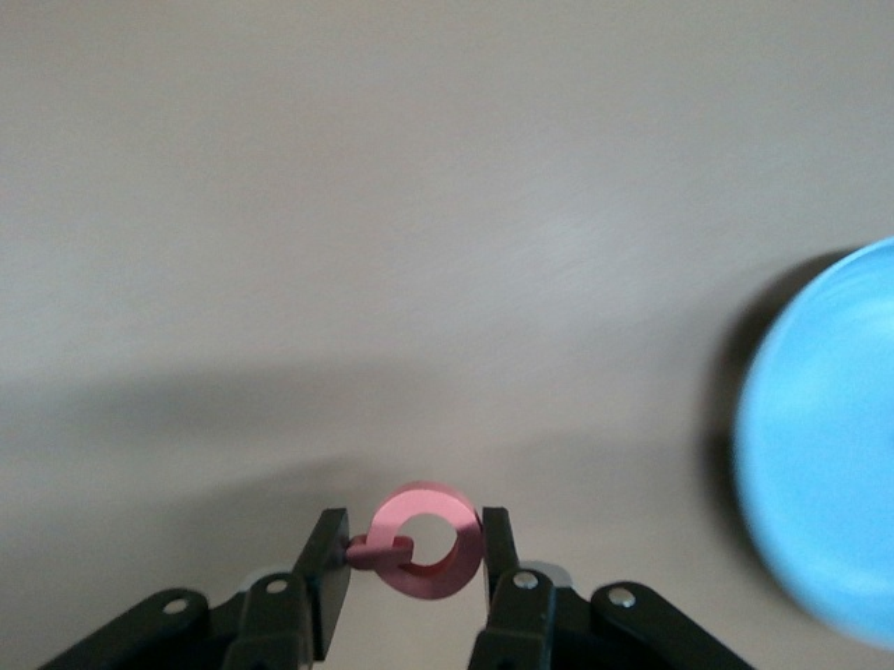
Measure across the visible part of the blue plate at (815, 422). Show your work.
Real size ~ 15.6 cm
Opposite edges: (814, 281), (814, 613)
Size in the image = 613 - 281 = 332 px
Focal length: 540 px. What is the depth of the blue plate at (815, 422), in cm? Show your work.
Depth = focal length * real size / size in the image = 540 * 15.6 / 332 = 25.4 cm
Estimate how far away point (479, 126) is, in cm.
26.0
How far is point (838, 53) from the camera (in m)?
0.276
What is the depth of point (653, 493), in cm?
26.6
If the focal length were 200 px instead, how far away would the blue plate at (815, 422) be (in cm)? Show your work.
Depth = focal length * real size / size in the image = 200 * 15.6 / 332 = 9.4 cm
